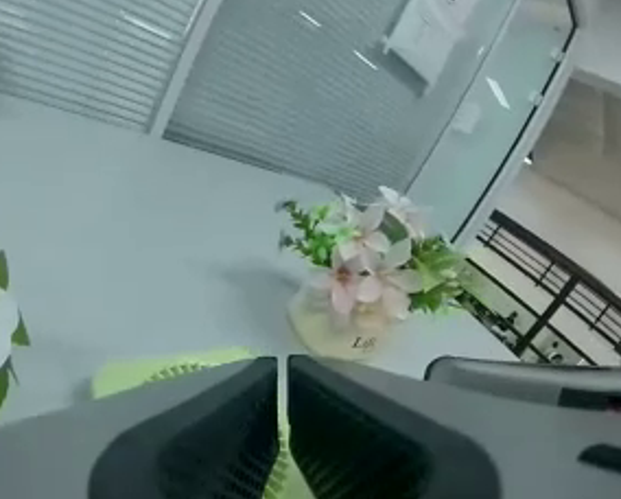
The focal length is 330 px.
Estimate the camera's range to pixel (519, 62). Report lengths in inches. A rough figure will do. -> 58 in.
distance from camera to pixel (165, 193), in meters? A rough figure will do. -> 0.49 m.
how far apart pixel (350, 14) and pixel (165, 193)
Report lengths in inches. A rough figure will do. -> 28 in.
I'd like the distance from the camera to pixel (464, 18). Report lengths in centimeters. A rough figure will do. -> 99 cm.
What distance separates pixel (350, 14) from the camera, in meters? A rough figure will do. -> 0.78 m.
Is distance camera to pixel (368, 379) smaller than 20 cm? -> Yes.
